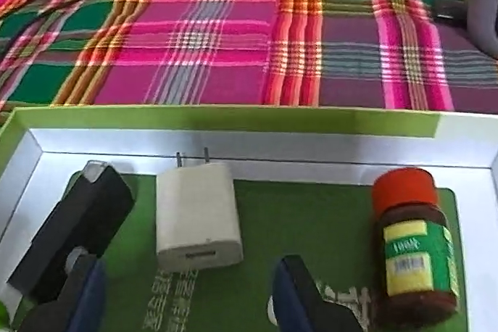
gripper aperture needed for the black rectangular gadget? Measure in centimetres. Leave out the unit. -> 3
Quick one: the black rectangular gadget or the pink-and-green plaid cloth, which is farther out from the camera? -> pink-and-green plaid cloth
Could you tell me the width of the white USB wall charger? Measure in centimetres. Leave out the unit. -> 3
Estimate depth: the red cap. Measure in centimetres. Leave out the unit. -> 15
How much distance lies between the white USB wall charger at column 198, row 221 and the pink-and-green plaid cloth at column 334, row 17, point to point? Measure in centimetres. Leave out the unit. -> 18
